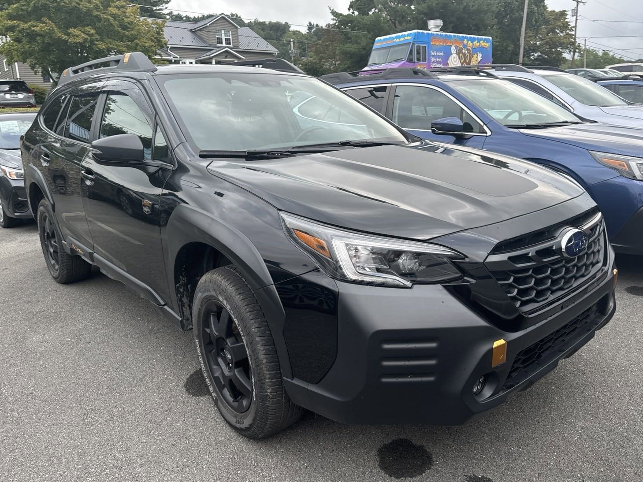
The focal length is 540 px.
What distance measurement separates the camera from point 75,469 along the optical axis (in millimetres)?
2395

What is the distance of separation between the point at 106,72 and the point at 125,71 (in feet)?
1.37

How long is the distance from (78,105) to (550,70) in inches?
255

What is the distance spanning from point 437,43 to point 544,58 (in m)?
39.8

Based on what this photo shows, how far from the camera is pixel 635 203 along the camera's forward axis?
384 centimetres

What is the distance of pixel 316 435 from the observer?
256cm

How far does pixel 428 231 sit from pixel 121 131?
222 centimetres

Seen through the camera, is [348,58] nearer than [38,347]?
No

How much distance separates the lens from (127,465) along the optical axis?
241cm

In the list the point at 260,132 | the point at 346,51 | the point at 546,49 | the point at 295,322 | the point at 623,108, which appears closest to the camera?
the point at 295,322

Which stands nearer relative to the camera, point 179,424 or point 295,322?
point 295,322

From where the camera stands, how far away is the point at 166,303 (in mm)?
2990

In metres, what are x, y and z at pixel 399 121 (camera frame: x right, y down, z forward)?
(0.82, -1.25, 5.55)

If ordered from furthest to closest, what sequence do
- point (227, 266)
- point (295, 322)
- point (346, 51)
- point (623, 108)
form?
1. point (346, 51)
2. point (623, 108)
3. point (227, 266)
4. point (295, 322)

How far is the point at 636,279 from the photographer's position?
14.2 feet

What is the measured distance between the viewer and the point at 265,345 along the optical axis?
7.20ft

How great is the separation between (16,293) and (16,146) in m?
3.69

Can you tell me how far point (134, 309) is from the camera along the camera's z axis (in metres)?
4.19

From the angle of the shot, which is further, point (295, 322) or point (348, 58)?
point (348, 58)

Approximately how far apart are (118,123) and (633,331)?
139 inches

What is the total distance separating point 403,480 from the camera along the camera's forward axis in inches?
88.1

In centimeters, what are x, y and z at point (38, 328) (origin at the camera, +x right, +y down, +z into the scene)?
(-205, 64, 393)

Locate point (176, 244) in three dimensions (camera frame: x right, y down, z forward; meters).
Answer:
(-0.72, 0.02, 2.67)
